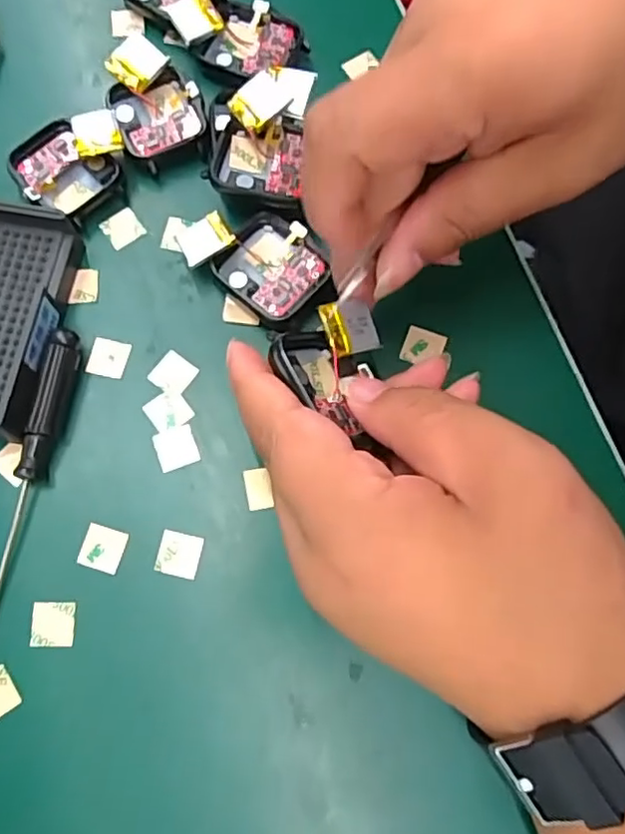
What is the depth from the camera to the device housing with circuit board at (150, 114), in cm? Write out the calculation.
Edge pixels: (118, 128), (201, 94)
Real size parallel to the image plane ≈ 3.9 cm
Apparent size = √((201 − 118)² + (128 − 94)²) = 90 px
Focal length ≈ 630 px
Depth = focal length × real size / apparent size = 630 × 3.9 / 90 = 27.3 cm
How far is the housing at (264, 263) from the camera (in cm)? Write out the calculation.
Edge pixels: (307, 227), (237, 301)
Real size parallel to the image plane ≈ 4.1 cm
Apparent size = √((307 − 237)² + (301 − 227)²) = 102 px
Depth = focal length × real size / apparent size = 630 × 4.1 / 102 = 25.3 cm
